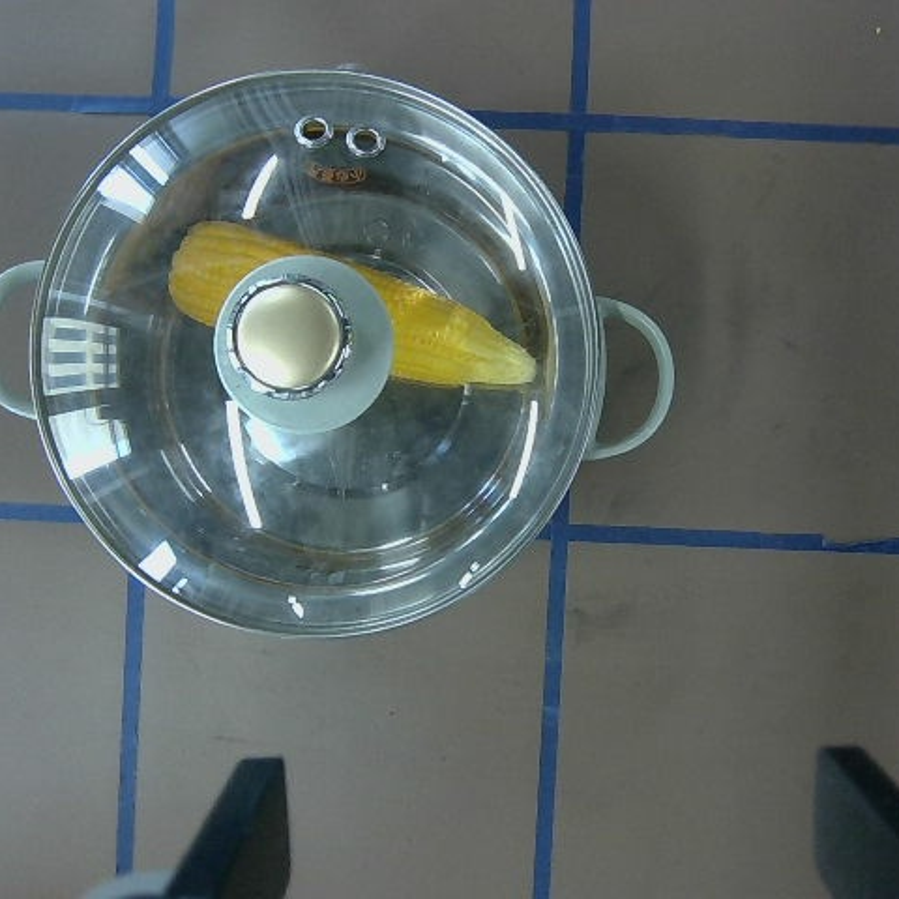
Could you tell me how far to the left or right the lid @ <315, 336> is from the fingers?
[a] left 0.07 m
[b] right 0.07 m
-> a
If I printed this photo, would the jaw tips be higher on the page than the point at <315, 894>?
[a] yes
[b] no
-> a
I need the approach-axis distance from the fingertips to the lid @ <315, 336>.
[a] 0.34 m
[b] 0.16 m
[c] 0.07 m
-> b
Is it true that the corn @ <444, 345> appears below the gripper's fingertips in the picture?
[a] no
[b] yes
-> a
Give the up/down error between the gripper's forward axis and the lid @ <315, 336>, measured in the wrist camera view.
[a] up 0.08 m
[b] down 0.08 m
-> a
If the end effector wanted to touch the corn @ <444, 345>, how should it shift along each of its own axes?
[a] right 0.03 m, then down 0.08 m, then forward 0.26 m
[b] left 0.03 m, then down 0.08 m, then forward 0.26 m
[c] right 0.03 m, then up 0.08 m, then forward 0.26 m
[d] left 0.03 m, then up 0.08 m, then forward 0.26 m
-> d
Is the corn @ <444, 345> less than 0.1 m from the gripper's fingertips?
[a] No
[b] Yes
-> a
